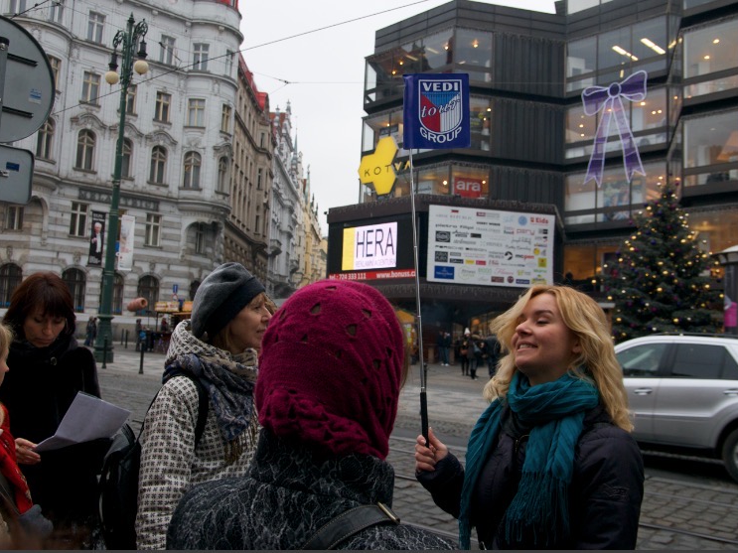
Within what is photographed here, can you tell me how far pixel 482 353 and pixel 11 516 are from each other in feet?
88.6

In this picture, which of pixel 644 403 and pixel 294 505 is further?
pixel 644 403

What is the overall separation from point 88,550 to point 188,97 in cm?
4354

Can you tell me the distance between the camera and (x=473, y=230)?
104 ft

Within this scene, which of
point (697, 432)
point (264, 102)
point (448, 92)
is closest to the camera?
point (448, 92)

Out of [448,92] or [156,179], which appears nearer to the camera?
[448,92]

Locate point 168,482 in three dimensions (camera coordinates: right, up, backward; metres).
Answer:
(-0.68, -0.69, -2.09)

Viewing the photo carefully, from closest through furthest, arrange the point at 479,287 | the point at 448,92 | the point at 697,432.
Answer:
the point at 448,92 → the point at 697,432 → the point at 479,287

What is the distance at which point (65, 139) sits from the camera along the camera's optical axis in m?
37.9

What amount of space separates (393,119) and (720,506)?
34069 millimetres

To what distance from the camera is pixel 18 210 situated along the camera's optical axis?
37.7 m

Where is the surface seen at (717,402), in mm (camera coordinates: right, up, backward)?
(4372, -1582, -7774)

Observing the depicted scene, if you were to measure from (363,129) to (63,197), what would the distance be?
19.0 meters

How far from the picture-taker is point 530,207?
3236 centimetres

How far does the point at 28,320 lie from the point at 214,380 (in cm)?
142

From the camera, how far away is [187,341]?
2415mm

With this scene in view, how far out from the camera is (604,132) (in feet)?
116

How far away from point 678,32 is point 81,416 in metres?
32.0

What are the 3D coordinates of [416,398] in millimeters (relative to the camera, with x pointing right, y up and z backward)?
(1301, -3332, -16920)

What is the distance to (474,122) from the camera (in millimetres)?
36303

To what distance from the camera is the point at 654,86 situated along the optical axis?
3363 centimetres

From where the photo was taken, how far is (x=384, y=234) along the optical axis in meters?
33.6

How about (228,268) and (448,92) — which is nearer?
(228,268)
